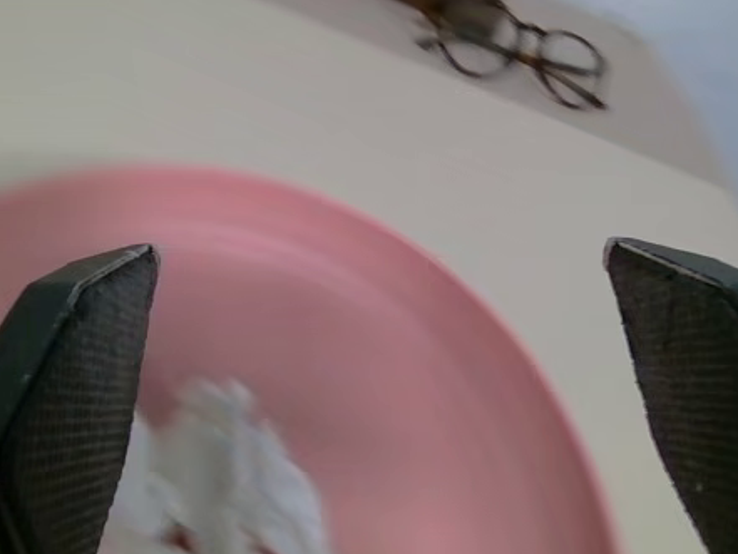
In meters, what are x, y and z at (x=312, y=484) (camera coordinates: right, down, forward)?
(-0.015, 0.053, 0.174)

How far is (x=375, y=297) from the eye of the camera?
0.702ft

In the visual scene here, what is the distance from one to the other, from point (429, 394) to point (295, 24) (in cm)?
23.4

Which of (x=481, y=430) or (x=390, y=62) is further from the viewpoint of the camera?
(x=390, y=62)

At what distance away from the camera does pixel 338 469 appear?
0.180 metres

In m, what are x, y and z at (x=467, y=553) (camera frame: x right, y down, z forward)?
(0.025, 0.071, 0.177)

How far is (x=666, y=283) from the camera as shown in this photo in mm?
88

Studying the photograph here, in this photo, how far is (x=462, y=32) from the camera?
0.417 metres

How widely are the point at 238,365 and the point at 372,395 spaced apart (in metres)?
0.041

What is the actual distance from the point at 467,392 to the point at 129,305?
5.32 inches

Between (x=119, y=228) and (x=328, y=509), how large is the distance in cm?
9.6

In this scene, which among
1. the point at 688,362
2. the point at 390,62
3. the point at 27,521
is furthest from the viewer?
the point at 390,62

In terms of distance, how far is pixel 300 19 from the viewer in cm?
35.8

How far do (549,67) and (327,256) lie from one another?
295 millimetres

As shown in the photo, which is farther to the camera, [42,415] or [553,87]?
[553,87]

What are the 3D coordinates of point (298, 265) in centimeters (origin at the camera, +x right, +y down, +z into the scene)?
(-2.2, -0.4, 21.1)

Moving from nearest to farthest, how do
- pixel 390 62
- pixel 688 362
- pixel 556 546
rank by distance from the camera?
pixel 688 362, pixel 556 546, pixel 390 62

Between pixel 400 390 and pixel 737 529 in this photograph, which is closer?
pixel 737 529

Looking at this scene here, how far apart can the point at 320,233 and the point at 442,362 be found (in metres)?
0.055

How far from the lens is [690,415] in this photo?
0.084 meters

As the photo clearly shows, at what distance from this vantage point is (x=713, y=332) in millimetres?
77

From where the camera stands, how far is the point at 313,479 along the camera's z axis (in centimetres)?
17.5

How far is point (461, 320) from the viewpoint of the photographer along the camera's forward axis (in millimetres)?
211
